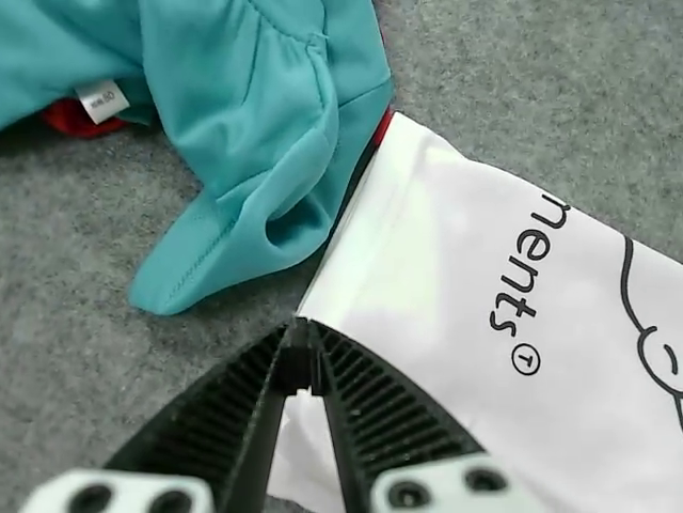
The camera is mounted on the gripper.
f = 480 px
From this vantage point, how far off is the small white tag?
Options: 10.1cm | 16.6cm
16.6cm

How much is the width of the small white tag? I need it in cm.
1.3cm

